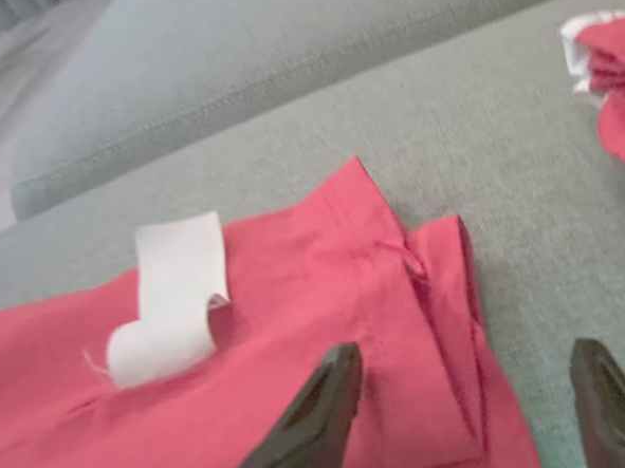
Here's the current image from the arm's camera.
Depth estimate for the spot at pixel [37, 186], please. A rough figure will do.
53 cm.
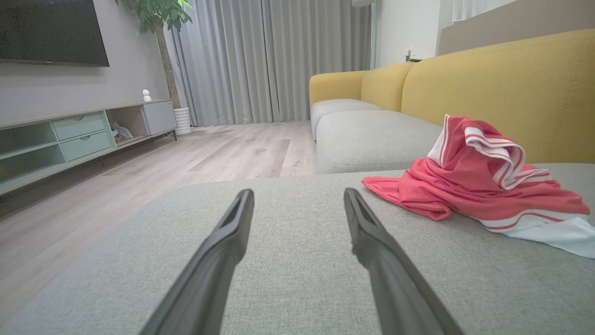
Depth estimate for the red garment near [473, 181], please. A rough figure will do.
25 cm.
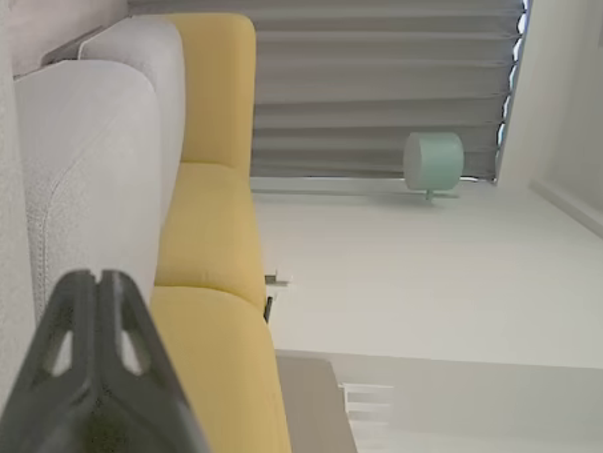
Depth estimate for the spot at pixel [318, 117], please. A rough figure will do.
387 cm.
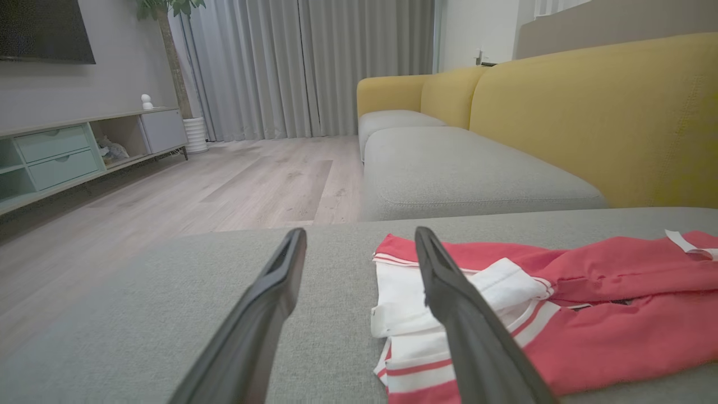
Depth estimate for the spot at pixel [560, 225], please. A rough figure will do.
39 cm.
